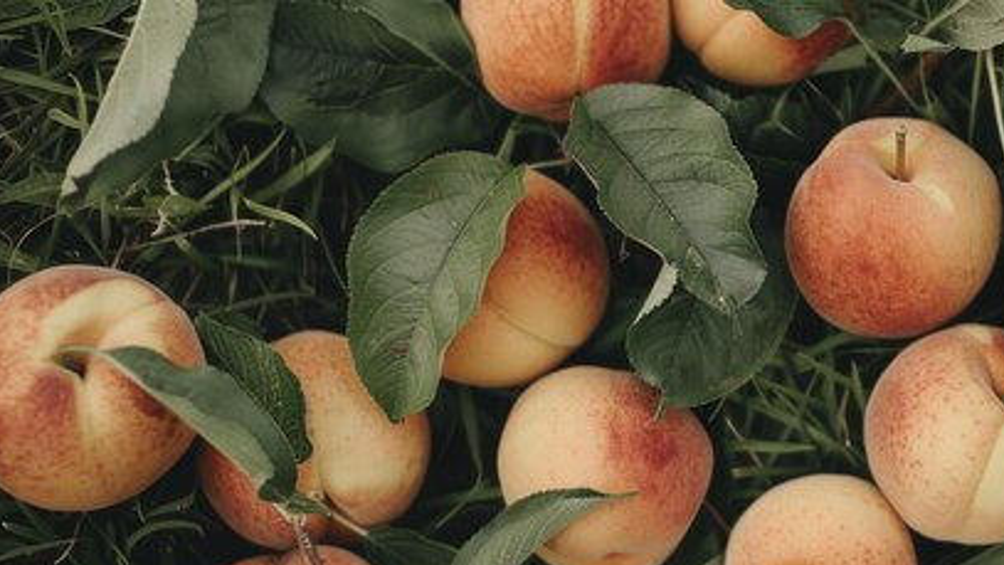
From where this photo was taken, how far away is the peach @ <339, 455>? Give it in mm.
I'd say 710 mm.

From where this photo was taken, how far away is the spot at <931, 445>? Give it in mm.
I'd say 693 mm.

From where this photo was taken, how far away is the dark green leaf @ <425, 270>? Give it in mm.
I'd say 685 mm.

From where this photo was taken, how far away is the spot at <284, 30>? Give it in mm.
I'd say 705 mm.

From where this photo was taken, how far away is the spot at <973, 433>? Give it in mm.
I'd say 689 mm.

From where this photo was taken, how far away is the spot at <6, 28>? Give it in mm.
I'd say 745 mm.

